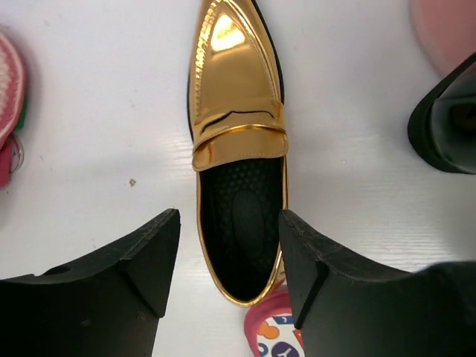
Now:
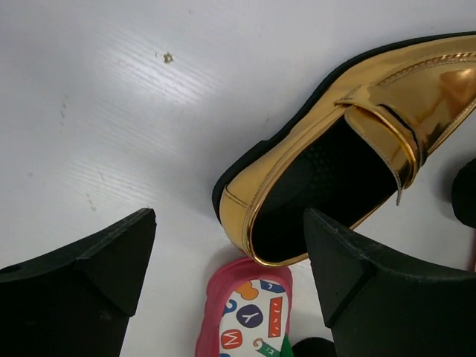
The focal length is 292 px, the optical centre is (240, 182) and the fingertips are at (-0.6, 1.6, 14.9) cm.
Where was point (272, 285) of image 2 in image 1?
[285, 317]
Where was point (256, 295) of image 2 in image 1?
[278, 332]
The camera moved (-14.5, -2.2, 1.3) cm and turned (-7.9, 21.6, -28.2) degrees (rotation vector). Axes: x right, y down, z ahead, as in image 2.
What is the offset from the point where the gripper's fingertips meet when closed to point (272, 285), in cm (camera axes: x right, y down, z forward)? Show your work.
Match in image 1: (285, 317)
Lens distortion: small
With the camera's turn undone = (285, 317) rotated by (7.9, -21.6, 28.2) degrees = (118, 256)
Shift in x = 118 - 272 = -154 px
Pixels from centre = 118 - 240 = -122 px
Depth = (focal length · move right - pixels from centre · move ahead) / shift = (292 · (-14.5) - (-122) · 1.3) / (-154) = (-4234 - (-158.6)) / (-154) = -4075.4 / (-154) = 26.5 cm
Right of the camera = (x - centre x) · depth / focal length = (272 - 240) · 26.5 / 292 = 2.9 cm
Down from the camera = (y - centre y) · depth / focal length = (285 - 182) · 26.5 / 292 = 9.3 cm
From the fingertips = (right, down, depth) - fingertips = (2.9, 9.3, 26.5) - (-0.6, 1.6, 14.9) = (3.5, 7.7, 11.6) cm
If I closed now, would that point be between the fingertips? no
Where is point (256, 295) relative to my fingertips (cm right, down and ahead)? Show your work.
Match in image 1: (278, 332)
Lens distortion: small
With the camera's turn undone = (278, 332) rotated by (7.9, -21.6, 28.2) degrees = (104, 266)
Shift in x = 104 - 256 = -152 px
Pixels from centre = 104 - 240 = -136 px
Depth = (focal length · move right - pixels from centre · move ahead) / shift = (292 · (-14.5) - (-136) · 1.3) / (-152) = (-4234 - (-176.8)) / (-152) = -4057.2 / (-152) = 26.7 cm
Right of the camera = (x - centre x) · depth / focal length = (256 - 240) · 26.7 / 292 = 1.5 cm
Down from the camera = (y - centre y) · depth / focal length = (295 - 182) · 26.7 / 292 = 10.3 cm
From the fingertips = (right, down, depth) - fingertips = (1.5, 10.3, 26.7) - (-0.6, 1.6, 14.9) = (2.1, 8.7, 11.8) cm
If I closed now, would that point be between the fingertips? no
